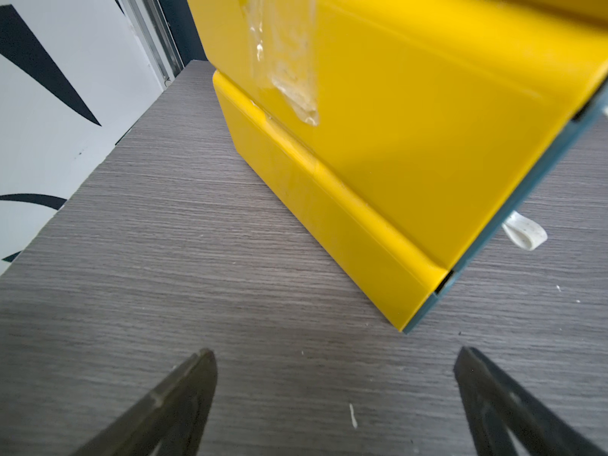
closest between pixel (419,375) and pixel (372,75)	Pixel (372,75)
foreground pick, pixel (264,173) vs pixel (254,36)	Pixel (254,36)
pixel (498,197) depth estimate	2.4 in
